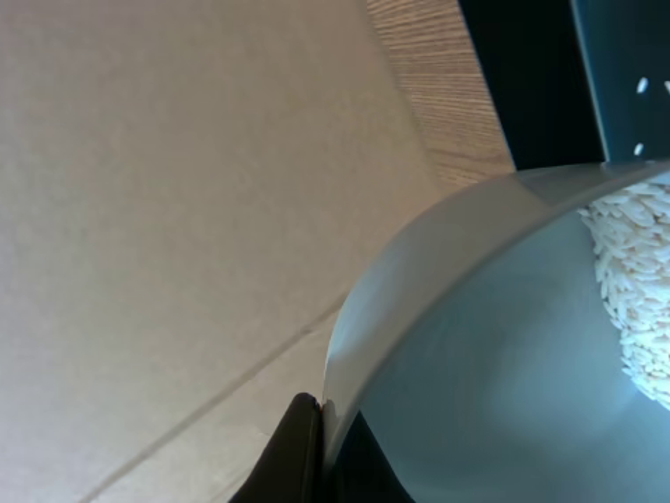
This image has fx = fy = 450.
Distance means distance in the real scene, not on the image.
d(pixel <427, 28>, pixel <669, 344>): 212 millimetres
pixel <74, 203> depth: 273 millimetres
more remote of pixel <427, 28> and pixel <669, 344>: Pixel <427, 28>
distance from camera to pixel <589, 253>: 118 millimetres
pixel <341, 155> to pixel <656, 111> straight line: 201 millimetres
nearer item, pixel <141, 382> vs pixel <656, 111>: Pixel <656, 111>
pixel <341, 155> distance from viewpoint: 337 millimetres
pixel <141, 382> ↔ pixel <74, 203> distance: 135 millimetres
